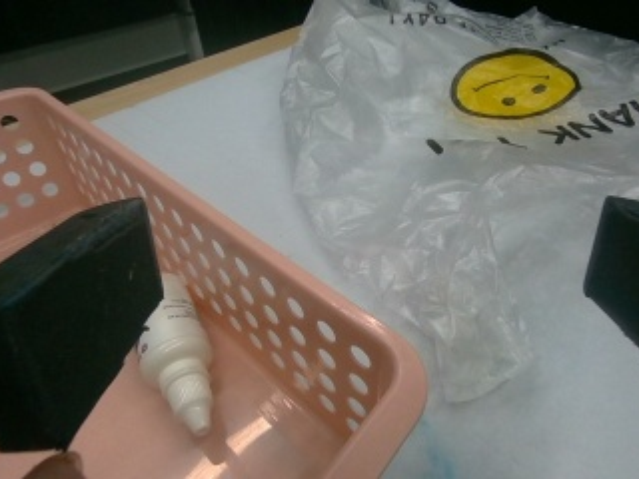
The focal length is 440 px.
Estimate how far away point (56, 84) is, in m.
1.547
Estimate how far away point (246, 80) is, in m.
0.466
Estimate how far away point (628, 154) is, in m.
0.352
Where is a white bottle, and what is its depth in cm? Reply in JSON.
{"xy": [176, 354], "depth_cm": 18.7}
